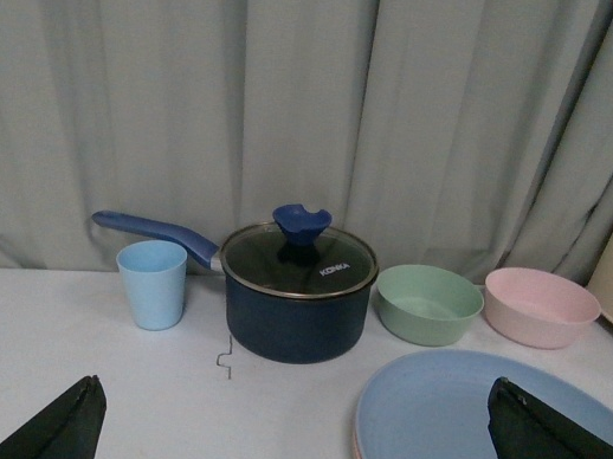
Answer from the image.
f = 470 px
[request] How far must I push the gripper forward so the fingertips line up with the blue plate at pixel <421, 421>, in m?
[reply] about 0.221m
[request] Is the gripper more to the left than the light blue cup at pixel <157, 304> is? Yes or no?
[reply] no
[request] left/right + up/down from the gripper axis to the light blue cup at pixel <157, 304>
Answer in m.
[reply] left: 0.102m; down: 0.210m
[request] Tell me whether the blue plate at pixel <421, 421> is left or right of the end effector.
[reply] right
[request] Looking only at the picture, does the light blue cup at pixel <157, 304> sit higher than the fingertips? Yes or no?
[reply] yes
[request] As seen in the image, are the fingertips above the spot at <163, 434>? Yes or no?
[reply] yes
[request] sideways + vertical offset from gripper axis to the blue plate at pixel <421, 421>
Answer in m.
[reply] right: 0.149m; down: 0.247m
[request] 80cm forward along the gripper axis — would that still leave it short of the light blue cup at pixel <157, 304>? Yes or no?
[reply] no
